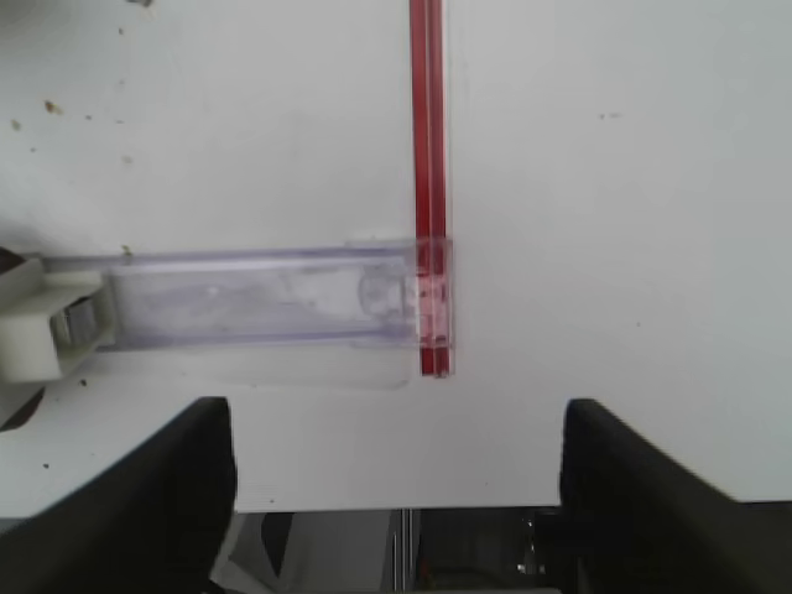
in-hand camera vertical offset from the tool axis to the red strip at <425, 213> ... up by 2.0 cm
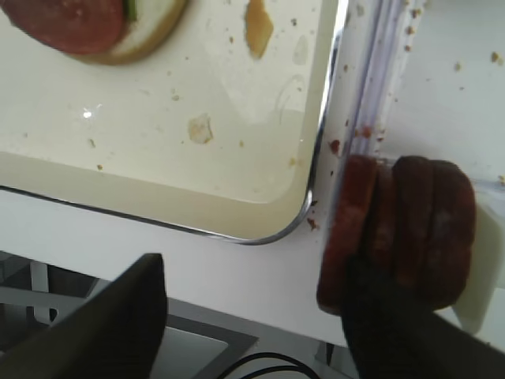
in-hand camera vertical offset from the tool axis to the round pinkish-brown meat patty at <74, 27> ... up by 7.3 cm
